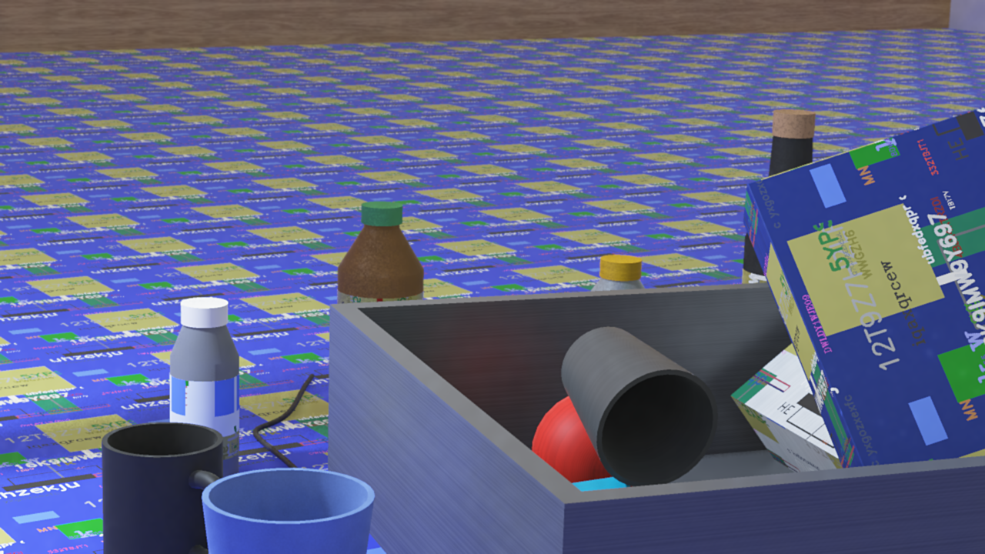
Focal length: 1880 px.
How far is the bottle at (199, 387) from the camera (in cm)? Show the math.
Actual size ~ 4.4 cm
Edges: (170, 387), (238, 387)
Size in the image = 238 - 170 = 68 px
Depth = focal length * actual size / size in the image = 1880 * 4.4 / 68 = 121.6 cm
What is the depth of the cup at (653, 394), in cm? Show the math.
Actual size ~ 6.6 cm
Edges: (585, 429), (693, 375)
Size in the image = sqrt((693 - 585)**2 + (429 - 375)**2) = 121 px
Depth = focal length * actual size / size in the image = 1880 * 6.6 / 121 = 102.5 cm
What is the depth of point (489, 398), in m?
1.239
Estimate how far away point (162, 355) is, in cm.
153.4
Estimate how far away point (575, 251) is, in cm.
201.0
